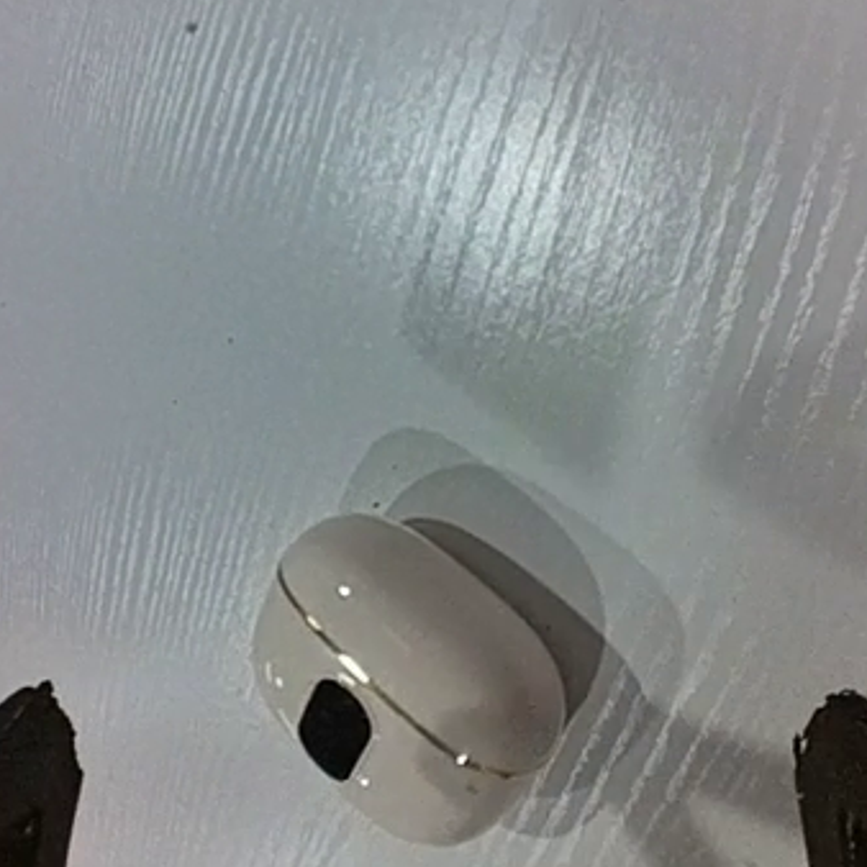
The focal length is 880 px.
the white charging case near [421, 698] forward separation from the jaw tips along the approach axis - 2 cm.
